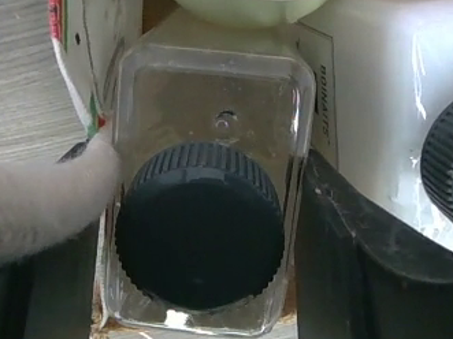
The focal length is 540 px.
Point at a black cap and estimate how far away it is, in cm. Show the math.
Location: (200, 226)
Endpoints: (199, 142), (199, 309)
Span in the image = 309 - 142 = 167 px
True span ≈ 3.0 cm
Distance = focal length × true span / span in the image = 540 × 3.0 / 167 = 9.7 cm
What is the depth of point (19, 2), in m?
0.268
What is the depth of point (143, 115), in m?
0.125
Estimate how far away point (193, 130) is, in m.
0.124
